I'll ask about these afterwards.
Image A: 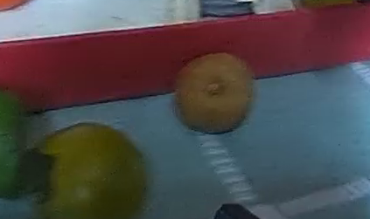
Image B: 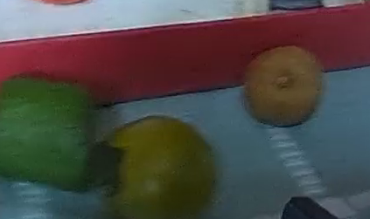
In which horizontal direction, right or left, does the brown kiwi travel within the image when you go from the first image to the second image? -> right
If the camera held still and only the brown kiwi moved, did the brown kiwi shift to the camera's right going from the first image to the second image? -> yes
